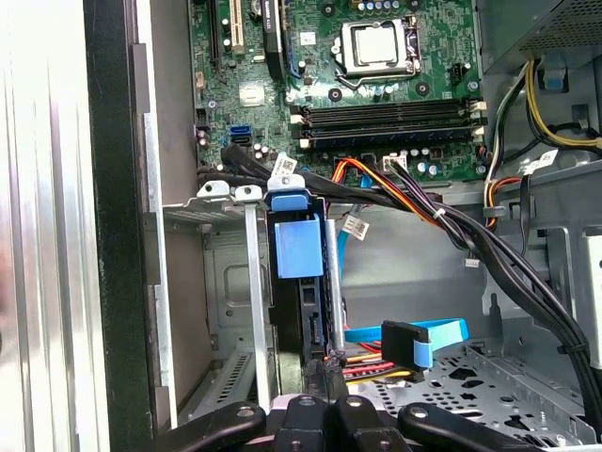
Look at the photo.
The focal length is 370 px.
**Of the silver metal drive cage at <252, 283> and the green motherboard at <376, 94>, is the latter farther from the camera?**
yes

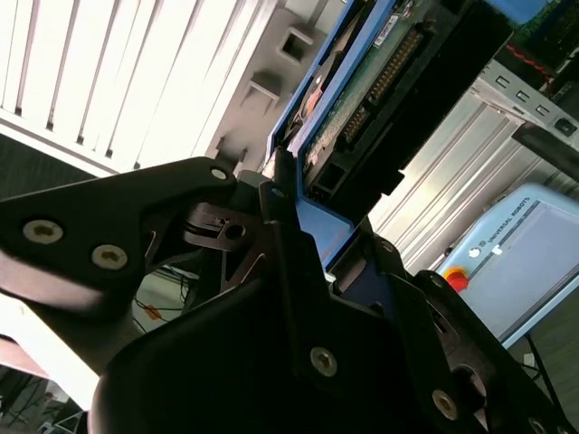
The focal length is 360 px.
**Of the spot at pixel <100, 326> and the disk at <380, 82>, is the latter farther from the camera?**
yes

